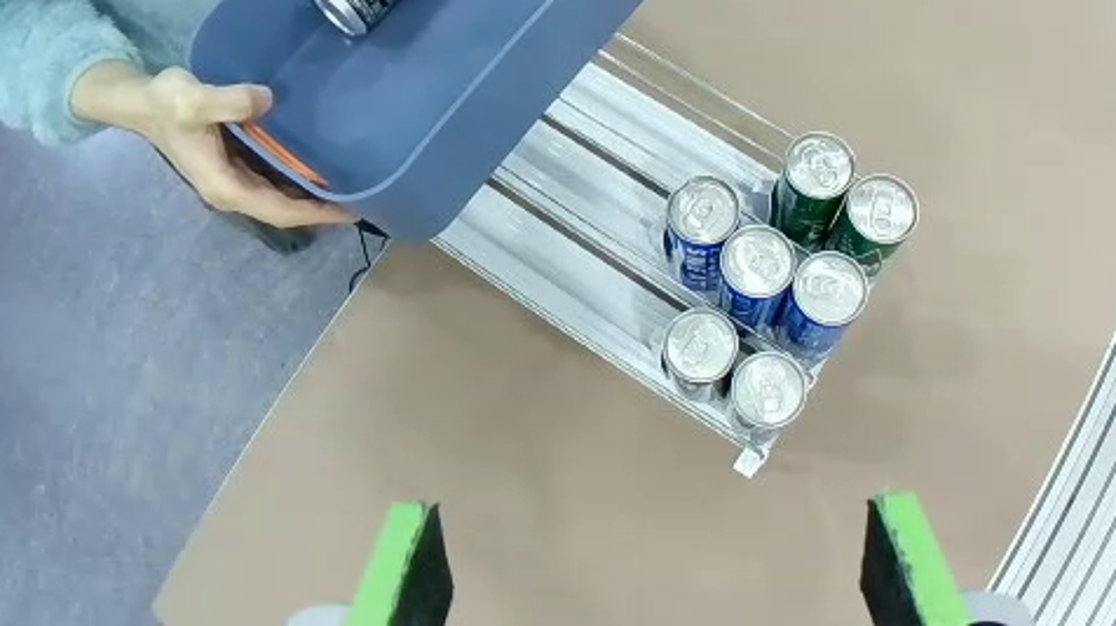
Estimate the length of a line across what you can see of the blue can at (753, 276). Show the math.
Real span: about 4.9 cm
Opposite edges: (720, 276), (793, 276)
Apparent span = 793 - 720 = 73 px
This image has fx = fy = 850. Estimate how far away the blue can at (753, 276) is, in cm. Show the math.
Depth = focal length * real span / apparent span = 850 * 4.9 / 73 = 57.1 cm
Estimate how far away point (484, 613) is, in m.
0.640
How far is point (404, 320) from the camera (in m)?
0.711
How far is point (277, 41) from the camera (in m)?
0.527
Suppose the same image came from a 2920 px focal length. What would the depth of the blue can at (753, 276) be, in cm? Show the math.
Depth = focal length * real span / apparent span = 2920 * 4.9 / 73 = 196.0 cm
